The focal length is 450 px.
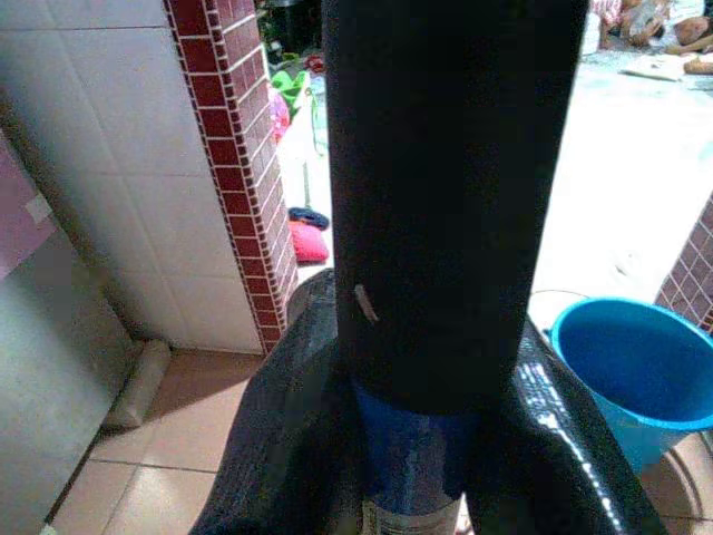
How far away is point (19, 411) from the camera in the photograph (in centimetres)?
72.4

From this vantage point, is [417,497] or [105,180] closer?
[417,497]

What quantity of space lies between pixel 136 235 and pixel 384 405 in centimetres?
96.4

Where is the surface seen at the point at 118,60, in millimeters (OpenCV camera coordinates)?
(-352, -300, 679)

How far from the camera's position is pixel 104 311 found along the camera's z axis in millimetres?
913

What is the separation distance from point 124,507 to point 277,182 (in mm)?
689

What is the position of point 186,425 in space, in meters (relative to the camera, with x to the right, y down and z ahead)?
(-0.363, 0.351, 0.980)

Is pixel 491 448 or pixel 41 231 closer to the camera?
pixel 491 448

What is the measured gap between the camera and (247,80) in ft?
2.40

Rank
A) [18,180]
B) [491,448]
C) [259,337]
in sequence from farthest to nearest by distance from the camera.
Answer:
[259,337], [18,180], [491,448]

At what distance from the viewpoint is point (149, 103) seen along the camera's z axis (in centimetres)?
71.4

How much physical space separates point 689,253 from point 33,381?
126.9 centimetres

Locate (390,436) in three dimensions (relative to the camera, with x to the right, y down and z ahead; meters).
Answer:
(0.005, 0.024, 0.064)

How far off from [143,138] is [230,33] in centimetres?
23.9

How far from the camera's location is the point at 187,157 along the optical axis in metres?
0.77

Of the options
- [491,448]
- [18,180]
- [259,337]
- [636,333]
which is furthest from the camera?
[259,337]

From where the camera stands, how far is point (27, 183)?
72.5 cm

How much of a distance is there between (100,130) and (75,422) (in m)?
0.53

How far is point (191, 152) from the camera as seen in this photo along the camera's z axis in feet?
2.48

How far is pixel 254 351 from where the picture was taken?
3.614 ft

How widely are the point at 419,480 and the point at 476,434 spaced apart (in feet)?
0.04

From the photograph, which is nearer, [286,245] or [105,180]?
[105,180]

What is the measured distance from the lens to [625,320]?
85.4 cm
